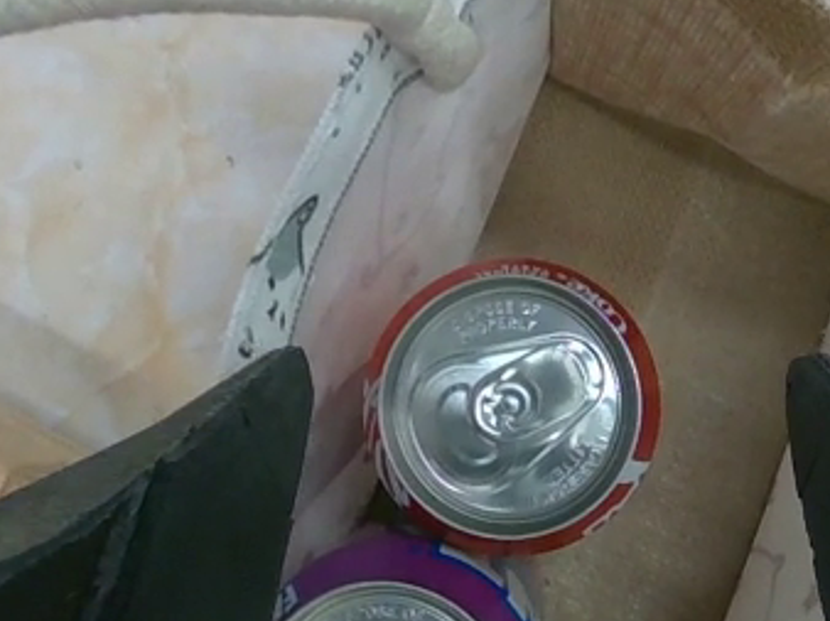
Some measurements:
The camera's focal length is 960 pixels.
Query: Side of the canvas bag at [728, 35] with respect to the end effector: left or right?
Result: Right
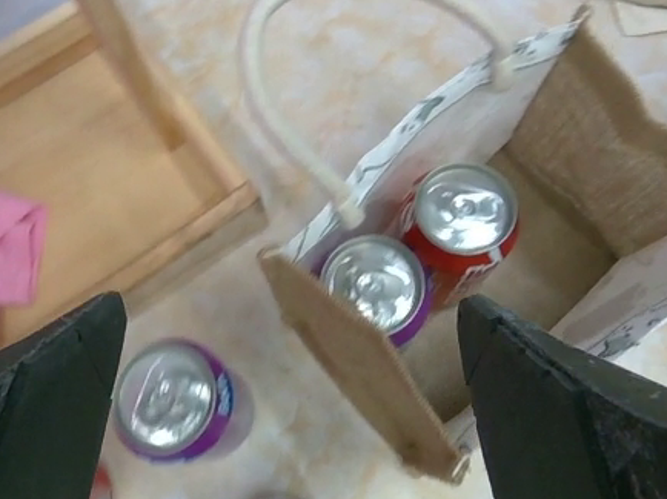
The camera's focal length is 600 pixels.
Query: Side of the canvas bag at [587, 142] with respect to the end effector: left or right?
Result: Right
